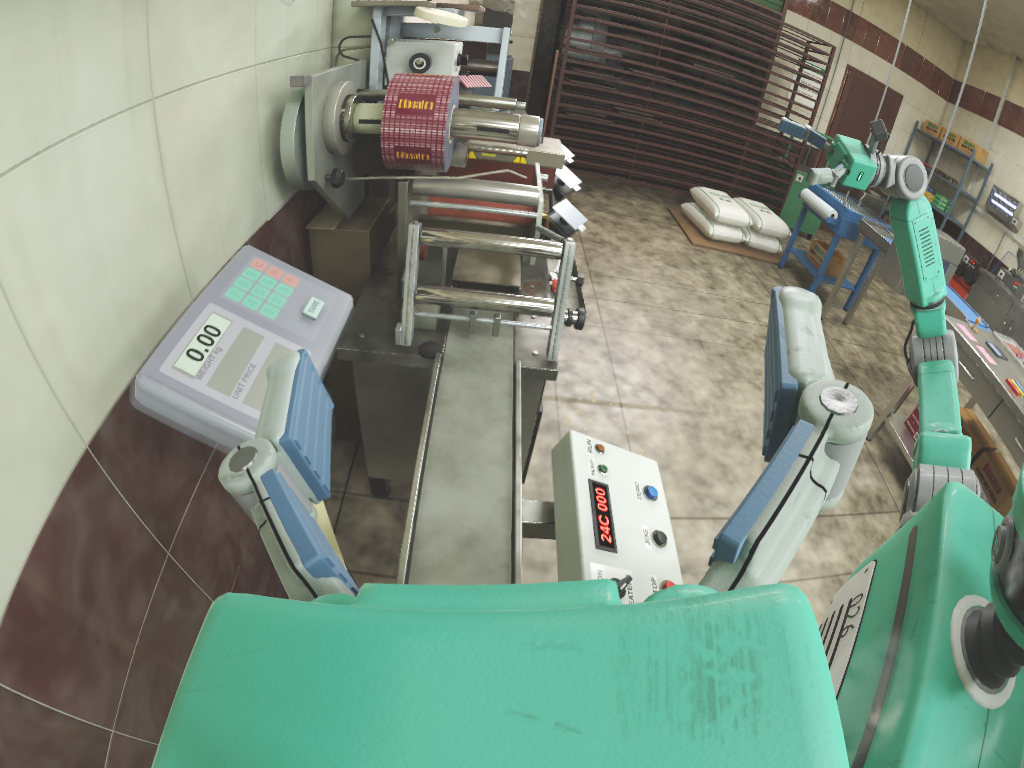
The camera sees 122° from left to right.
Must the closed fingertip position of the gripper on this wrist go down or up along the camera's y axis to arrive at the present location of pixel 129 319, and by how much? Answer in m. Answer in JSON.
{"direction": "up", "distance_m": 0.086}

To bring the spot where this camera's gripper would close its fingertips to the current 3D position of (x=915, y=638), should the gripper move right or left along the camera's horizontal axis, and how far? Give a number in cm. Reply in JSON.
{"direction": "right", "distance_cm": 29.8}

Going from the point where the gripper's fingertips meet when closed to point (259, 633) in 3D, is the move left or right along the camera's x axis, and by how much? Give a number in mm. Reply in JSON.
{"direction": "left", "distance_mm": 34}

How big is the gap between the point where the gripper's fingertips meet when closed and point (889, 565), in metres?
0.475

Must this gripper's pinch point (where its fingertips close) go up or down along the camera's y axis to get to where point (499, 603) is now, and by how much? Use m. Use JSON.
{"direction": "down", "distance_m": 0.034}

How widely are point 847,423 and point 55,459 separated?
0.716 metres

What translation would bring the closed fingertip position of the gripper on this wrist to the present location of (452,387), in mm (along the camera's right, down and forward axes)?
(-129, 17, 866)

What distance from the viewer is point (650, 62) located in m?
3.961

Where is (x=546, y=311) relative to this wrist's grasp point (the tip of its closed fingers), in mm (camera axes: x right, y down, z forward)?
(71, -151, 926)

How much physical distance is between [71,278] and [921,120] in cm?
741.5

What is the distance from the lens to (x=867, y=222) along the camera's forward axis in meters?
2.663

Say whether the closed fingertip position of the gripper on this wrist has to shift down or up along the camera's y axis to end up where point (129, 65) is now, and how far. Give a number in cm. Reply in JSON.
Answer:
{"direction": "up", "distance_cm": 42.1}

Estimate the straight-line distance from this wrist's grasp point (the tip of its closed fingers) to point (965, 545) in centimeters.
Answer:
44.7

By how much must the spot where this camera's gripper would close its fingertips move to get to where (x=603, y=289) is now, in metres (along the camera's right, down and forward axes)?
(0.563, -0.578, 2.777)

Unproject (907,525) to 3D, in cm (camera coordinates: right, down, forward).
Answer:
(41.7, 14.9, 36.9)

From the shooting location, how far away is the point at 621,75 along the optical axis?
4.096 m

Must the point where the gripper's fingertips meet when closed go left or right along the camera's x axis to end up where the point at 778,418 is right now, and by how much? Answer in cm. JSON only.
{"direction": "right", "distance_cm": 4.8}

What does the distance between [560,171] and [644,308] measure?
1.445m

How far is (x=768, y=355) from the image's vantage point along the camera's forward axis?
107mm

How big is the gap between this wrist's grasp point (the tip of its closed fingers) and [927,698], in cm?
34.8
